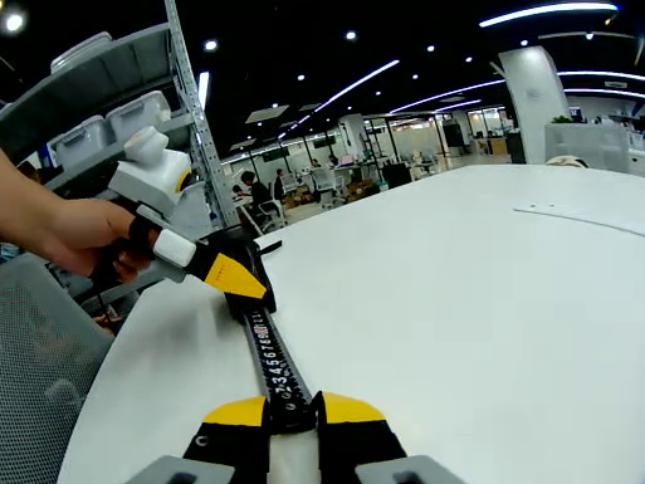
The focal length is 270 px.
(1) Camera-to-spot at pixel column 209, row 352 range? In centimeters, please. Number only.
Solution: 19.4
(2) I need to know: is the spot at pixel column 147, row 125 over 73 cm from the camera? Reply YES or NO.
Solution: YES
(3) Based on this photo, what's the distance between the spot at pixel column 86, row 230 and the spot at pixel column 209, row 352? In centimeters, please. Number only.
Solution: 15.7
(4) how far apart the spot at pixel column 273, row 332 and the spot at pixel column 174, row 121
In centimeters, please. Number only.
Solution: 100.9
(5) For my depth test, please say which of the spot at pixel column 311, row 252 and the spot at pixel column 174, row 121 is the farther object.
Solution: spot at pixel column 174, row 121
